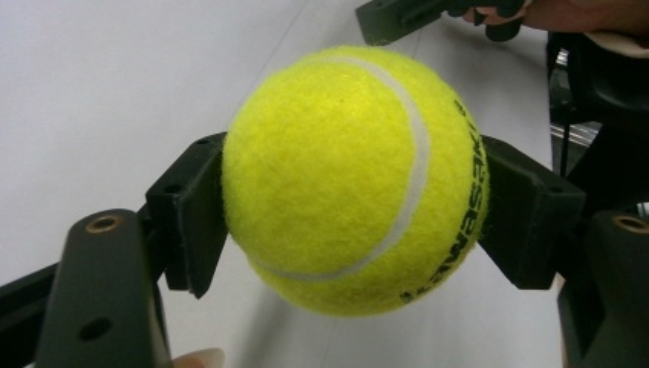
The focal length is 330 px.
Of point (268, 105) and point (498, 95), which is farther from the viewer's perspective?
point (498, 95)

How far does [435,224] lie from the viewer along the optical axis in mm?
70

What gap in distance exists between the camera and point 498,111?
23.8cm

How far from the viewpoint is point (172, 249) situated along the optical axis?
7.6cm

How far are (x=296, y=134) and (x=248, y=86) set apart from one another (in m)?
0.154

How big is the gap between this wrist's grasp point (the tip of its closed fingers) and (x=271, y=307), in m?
0.077

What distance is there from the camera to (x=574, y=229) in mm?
76

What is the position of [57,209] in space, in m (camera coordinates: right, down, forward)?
(-0.123, 0.011, 0.151)

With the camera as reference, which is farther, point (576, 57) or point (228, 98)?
point (576, 57)

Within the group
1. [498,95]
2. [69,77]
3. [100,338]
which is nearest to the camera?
[100,338]

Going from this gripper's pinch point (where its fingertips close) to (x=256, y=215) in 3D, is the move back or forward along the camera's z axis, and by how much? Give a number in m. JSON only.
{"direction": "back", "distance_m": 0.031}

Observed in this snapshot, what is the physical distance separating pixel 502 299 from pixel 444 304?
3.3 cm

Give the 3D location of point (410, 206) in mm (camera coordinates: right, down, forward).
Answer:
(18, 5, 68)

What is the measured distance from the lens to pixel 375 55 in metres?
0.078

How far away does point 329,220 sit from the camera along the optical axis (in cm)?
7.0

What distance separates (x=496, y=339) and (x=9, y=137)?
0.844 ft

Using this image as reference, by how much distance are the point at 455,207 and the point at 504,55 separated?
10.19 inches

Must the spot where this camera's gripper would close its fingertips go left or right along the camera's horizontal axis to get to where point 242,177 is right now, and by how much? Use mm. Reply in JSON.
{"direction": "left", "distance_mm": 24}

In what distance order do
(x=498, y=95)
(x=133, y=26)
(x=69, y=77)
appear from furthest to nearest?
(x=498, y=95)
(x=133, y=26)
(x=69, y=77)

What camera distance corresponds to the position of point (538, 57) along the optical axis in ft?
0.918

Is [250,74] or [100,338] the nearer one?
[100,338]

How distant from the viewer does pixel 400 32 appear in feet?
0.556

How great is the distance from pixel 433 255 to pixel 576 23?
258mm

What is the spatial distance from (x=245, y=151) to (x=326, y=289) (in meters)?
0.037

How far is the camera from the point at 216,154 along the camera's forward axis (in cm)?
9.0

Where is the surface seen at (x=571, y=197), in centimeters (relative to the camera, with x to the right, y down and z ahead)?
(5.5, 0.3, 7.3)

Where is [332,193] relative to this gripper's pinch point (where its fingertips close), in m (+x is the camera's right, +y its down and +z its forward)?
(-0.003, 0.007, -0.039)
